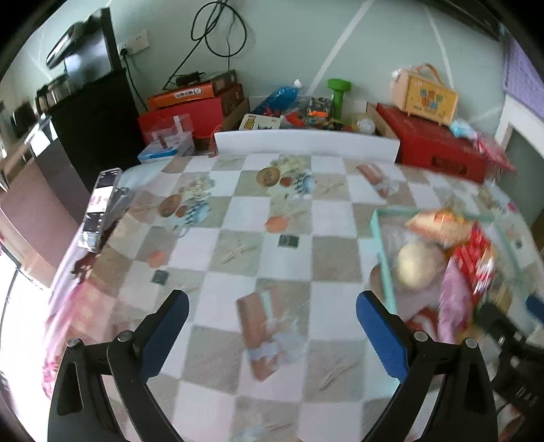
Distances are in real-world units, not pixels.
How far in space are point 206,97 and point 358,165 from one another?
42.5cm

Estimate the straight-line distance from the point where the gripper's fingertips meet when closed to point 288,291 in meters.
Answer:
0.10

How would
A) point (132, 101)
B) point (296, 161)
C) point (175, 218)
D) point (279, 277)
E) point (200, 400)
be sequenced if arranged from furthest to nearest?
point (132, 101) > point (296, 161) > point (175, 218) > point (279, 277) > point (200, 400)

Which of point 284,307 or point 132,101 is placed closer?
point 284,307

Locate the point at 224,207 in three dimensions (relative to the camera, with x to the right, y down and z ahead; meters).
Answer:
(-0.071, -0.040, 0.311)

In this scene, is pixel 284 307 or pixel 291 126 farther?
pixel 291 126

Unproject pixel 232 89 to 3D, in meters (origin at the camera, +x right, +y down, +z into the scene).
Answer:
(-0.117, -0.441, 0.518)

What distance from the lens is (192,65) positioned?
0.51 m

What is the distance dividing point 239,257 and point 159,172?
0.28m

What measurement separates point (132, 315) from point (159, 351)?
0.20m

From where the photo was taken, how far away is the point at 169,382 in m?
0.16

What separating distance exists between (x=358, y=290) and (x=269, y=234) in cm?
13.2

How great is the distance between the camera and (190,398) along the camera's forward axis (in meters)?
0.15

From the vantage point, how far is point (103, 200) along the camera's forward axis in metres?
0.30

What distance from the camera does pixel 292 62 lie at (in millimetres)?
493

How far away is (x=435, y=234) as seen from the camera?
197 millimetres

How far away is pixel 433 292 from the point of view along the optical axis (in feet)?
0.64

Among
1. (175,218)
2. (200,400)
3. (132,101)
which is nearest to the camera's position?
(200,400)

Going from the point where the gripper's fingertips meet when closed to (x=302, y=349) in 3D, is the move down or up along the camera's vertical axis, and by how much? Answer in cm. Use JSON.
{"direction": "down", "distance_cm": 7.8}

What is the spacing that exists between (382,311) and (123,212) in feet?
1.41

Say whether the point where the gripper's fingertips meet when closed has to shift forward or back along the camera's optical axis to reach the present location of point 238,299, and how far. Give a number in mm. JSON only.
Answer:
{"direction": "forward", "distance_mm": 90}

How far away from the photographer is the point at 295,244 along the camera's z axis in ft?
0.86

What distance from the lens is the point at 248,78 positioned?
1.818 ft

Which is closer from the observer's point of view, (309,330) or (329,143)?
(309,330)

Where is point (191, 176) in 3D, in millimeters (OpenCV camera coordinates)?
(-150, -109, 367)

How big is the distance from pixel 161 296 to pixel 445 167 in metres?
0.67

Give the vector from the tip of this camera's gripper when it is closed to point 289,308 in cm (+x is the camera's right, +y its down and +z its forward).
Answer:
(2.0, 4.3, 8.1)
